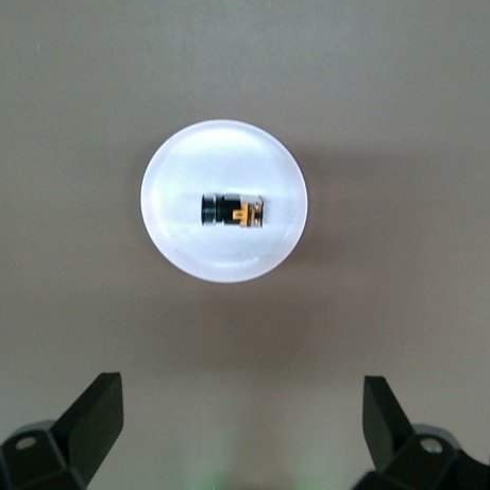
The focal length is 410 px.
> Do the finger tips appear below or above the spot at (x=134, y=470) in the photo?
above
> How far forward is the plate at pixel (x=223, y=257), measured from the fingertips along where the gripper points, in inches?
13.1
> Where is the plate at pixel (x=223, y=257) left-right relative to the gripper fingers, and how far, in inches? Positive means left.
+1.8
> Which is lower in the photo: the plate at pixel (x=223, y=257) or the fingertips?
the fingertips
